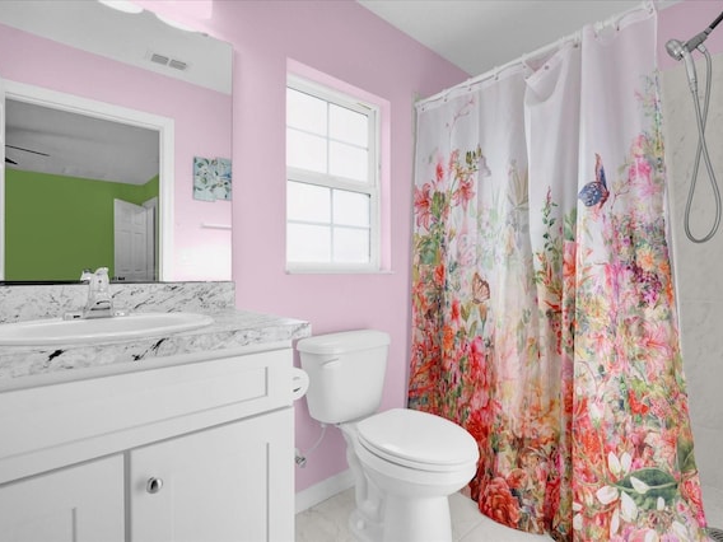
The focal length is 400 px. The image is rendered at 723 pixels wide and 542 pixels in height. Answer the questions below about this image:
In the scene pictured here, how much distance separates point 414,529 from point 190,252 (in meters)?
1.28

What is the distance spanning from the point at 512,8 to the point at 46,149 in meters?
2.16

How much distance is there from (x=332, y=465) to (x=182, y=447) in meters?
1.25

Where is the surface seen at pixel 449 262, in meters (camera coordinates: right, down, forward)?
(0.47, -0.04, 2.10)

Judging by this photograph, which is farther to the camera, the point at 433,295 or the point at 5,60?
the point at 433,295

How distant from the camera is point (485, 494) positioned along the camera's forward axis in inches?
70.8

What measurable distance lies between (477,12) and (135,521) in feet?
8.18

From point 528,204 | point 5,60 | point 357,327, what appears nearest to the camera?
point 5,60

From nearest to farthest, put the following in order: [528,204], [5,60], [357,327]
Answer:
[5,60]
[528,204]
[357,327]

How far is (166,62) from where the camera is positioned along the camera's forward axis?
1.50 m

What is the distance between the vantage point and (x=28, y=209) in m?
1.28

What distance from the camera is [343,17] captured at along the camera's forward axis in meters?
2.03

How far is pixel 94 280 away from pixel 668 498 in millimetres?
2009

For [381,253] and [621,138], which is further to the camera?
[381,253]

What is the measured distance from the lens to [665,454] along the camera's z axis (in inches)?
53.2

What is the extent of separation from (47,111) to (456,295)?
1.77 m

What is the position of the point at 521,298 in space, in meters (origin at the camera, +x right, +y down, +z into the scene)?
(0.72, 0.12, 1.79)

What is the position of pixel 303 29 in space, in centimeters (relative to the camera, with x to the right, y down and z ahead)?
(-26, -111, 188)

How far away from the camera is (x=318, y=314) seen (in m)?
1.92

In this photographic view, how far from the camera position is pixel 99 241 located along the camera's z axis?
137cm

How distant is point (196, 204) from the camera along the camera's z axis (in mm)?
1551

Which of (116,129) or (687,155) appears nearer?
(116,129)

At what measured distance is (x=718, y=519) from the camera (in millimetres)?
1683
